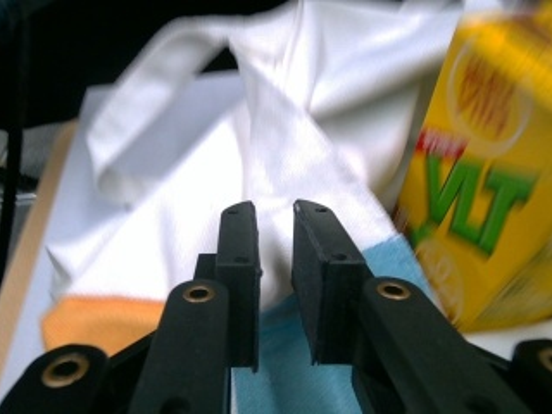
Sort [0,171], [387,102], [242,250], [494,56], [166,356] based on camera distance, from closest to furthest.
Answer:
[166,356]
[242,250]
[494,56]
[387,102]
[0,171]

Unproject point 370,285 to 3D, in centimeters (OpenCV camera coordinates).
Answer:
(1.8, 1.5, 7.4)

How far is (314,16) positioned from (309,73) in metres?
0.035

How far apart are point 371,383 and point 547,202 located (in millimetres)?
70

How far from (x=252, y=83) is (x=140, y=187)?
0.333 ft

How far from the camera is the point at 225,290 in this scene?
0.069 metres

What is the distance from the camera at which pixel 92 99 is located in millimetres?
290

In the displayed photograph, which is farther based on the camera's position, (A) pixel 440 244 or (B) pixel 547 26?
(A) pixel 440 244

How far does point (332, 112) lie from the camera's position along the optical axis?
0.533 ft

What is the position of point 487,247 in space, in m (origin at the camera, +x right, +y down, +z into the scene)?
(0.068, 0.013, 0.127)

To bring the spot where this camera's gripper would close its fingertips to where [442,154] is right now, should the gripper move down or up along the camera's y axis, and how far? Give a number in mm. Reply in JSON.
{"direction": "up", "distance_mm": 28}

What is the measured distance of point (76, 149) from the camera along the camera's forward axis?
25.5 centimetres

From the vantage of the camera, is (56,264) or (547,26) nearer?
(547,26)

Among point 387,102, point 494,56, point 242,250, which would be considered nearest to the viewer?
point 242,250

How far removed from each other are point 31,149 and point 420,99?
1.562 m

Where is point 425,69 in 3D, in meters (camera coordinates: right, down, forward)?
(0.057, -0.053, 0.151)

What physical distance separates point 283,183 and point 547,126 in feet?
0.249

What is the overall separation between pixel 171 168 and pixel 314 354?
179 millimetres

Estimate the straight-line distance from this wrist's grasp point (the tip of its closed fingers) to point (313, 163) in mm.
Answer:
35

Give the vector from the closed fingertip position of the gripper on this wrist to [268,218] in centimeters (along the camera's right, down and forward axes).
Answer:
(-0.1, -0.5, 1.8)

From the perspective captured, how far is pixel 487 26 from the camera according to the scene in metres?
0.117

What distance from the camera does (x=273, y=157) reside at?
0.474 feet

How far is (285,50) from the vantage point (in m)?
0.165

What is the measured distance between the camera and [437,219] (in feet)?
0.494

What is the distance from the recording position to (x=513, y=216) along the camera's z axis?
4.51 inches

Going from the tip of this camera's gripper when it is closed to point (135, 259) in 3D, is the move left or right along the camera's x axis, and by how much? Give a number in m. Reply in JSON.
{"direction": "left", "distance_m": 0.052}
